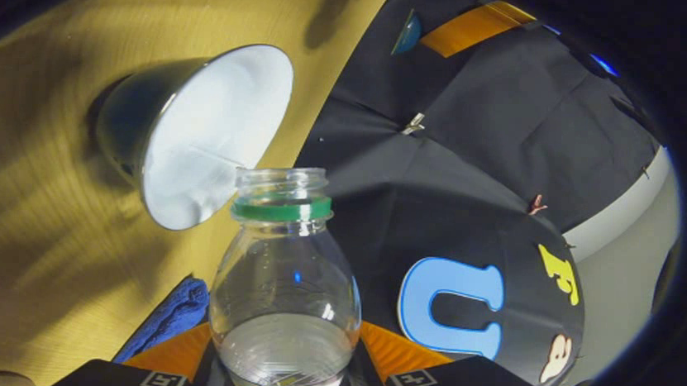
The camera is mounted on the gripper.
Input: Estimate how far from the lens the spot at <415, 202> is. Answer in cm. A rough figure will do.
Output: approximately 65 cm
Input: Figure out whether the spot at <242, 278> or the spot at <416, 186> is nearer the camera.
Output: the spot at <242, 278>
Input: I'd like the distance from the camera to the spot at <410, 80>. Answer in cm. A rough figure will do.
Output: approximately 78 cm
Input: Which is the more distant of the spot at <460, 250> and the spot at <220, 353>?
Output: the spot at <460, 250>
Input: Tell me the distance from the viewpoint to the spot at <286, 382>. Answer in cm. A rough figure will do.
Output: approximately 7 cm
